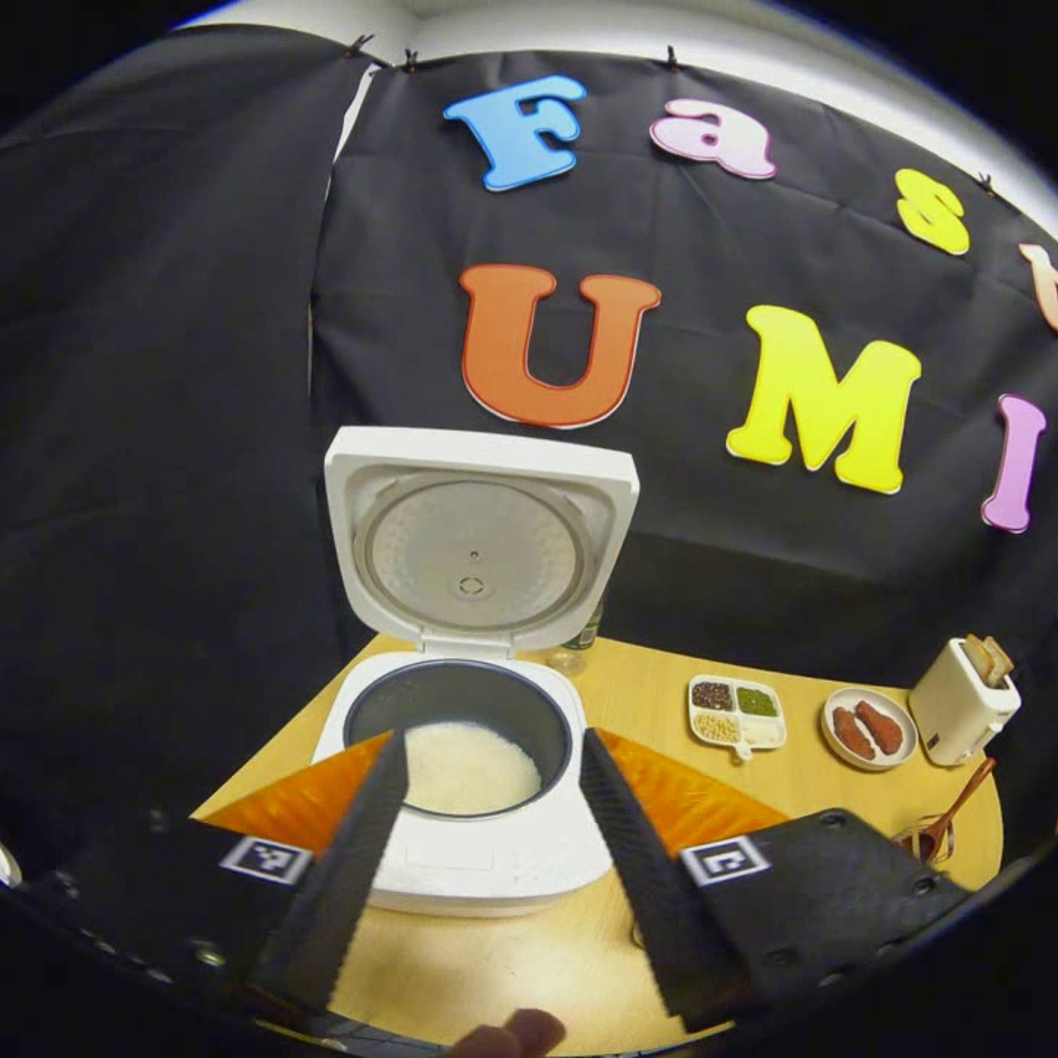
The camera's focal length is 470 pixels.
Judged by distance to the camera, the lid versus the white divided dish at [713, 722] is closer.
Carrying the white divided dish at [713, 722] to the lid means a horizontal move to the left in the frame.
the on-screen vertical direction for getting the lid to the white divided dish at [713, 722] is down
